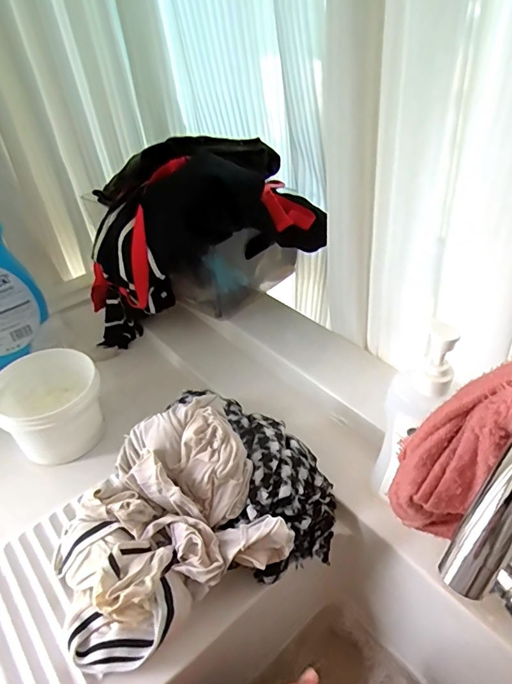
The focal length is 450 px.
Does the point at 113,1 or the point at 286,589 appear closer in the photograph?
the point at 286,589

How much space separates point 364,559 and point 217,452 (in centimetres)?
21.4

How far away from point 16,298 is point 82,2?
465mm

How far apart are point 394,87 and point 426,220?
12.3cm

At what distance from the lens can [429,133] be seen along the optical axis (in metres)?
0.385

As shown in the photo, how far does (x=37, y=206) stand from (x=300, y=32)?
0.481 meters

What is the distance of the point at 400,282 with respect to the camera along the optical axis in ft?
1.684

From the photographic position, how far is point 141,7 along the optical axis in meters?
0.673

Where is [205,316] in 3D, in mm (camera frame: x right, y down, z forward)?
(-78, -40, 700)

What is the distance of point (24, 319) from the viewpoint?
0.687m

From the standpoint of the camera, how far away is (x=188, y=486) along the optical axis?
439mm

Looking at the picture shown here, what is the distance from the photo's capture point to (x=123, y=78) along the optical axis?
2.385ft

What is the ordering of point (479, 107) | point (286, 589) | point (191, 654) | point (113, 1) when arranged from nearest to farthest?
point (479, 107) → point (191, 654) → point (286, 589) → point (113, 1)

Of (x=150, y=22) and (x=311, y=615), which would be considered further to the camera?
(x=150, y=22)

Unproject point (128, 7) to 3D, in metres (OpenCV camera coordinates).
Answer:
(-0.189, -0.495, 0.664)

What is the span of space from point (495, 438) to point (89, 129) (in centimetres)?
75.1

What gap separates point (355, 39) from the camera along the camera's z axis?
396 mm

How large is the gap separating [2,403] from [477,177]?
0.585m

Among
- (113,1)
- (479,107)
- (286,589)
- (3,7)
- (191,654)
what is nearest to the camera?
(479,107)

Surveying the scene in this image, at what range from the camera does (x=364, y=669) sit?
504 millimetres

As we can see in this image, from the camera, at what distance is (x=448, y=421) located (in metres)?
0.251

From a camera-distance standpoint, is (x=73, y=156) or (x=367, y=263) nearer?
(x=367, y=263)

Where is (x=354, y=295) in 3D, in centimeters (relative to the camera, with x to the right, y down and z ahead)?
(12.7, -6.0, 57.8)
